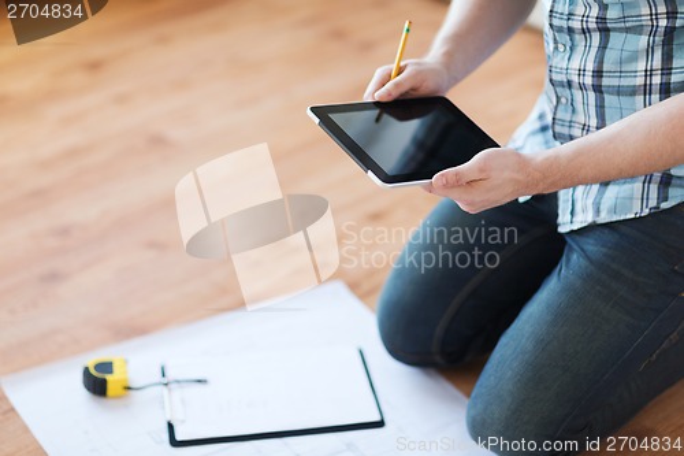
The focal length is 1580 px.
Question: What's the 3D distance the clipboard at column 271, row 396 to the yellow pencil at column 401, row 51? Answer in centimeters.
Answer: They're about 51.4 centimeters apart.

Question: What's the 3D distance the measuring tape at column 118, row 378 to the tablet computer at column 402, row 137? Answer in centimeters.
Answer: They're about 53.2 centimeters apart.

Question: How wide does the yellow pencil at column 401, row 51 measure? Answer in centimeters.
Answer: Around 0.7 centimeters, I'd say.

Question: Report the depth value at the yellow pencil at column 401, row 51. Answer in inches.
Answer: It's 80.9 inches away.

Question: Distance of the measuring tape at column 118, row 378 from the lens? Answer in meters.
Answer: Close to 2.190 meters.

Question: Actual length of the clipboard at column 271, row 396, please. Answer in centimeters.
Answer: Around 28.9 centimeters long.

